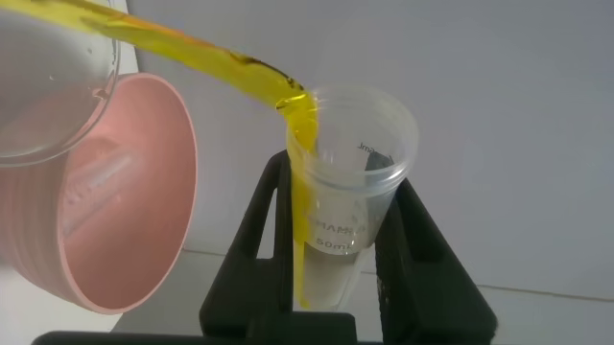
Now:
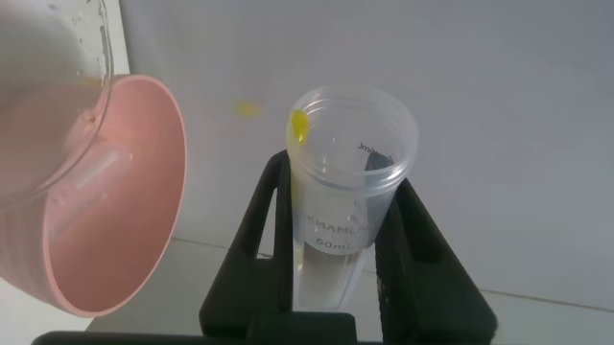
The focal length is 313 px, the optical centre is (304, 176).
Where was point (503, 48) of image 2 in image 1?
[506, 24]
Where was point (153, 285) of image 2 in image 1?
[172, 296]
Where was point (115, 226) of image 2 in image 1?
[130, 229]
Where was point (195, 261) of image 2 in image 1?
[211, 269]
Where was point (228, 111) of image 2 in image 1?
[235, 112]
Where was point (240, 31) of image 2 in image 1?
[242, 31]
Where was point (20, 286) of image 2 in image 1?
[39, 280]
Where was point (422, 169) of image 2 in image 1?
[434, 156]
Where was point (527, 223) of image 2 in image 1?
[549, 206]
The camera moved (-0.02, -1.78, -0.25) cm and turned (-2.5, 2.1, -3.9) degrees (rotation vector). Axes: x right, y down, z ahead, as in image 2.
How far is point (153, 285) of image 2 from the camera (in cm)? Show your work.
In image 1: (172, 296)
Lens distortion: small
Corrected for the turn = (172, 296) rotated by (2.5, -2.1, 3.9) degrees = (153, 273)
Shift in y = 273 - 285 = -12 px
Pixels from centre = 273 - 176 = 97 px
Depth = (focal length * move down - pixels from centre * move ahead) / shift = (313 * (-1.78) - 97 * (-0.25)) / (-12) = (-557.14 - (-24.25)) / (-12) = -532.89 / (-12) = 44.4 cm
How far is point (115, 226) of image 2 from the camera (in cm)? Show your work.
In image 1: (130, 229)
Lens distortion: small
Corrected for the turn = (130, 229) rotated by (2.5, -2.1, 3.9) degrees = (113, 204)
Shift in y = 204 - 226 = -22 px
Pixels from centre = 204 - 176 = 28 px
Depth = (focal length * move down - pixels from centre * move ahead) / shift = (313 * (-1.78) - 28 * (-0.25)) / (-22) = (-557.14 - (-7)) / (-22) = -550.14 / (-22) = 25.0 cm
